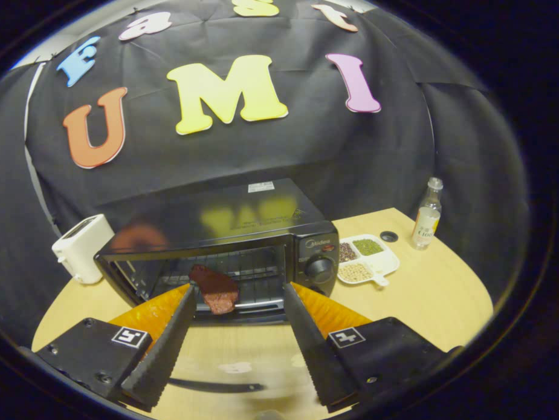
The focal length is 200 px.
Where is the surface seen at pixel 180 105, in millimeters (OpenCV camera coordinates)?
(-290, -382, 465)

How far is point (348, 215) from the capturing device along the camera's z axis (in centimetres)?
72.5

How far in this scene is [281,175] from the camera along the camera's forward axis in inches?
24.09

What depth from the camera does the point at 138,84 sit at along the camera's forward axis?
0.381 metres

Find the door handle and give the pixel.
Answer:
[219, 387]

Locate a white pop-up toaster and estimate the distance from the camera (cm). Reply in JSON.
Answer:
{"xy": [83, 247], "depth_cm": 29.9}

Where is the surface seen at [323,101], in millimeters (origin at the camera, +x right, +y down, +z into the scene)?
(167, -413, 546)

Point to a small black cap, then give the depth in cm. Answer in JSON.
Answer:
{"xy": [388, 236], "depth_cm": 46.3}

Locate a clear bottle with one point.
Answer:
[428,223]

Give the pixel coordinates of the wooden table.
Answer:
[425,299]

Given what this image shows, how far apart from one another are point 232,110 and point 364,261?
0.591 m

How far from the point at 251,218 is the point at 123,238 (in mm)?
196

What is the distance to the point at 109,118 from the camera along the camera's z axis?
390 mm

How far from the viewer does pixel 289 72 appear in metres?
0.497

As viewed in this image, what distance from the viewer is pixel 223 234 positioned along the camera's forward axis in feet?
0.675

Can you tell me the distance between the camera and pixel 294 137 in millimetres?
579

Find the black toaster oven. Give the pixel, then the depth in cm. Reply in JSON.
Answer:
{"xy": [237, 226], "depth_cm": 22.1}

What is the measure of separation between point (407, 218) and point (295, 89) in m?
0.595

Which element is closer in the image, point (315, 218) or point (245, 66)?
point (315, 218)

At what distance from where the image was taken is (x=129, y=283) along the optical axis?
0.208m

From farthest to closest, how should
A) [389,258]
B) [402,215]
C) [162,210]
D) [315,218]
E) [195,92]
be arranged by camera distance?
[402,215] > [195,92] > [389,258] > [162,210] > [315,218]

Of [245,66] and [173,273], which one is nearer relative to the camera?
[173,273]

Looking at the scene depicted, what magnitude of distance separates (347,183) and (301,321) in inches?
25.44
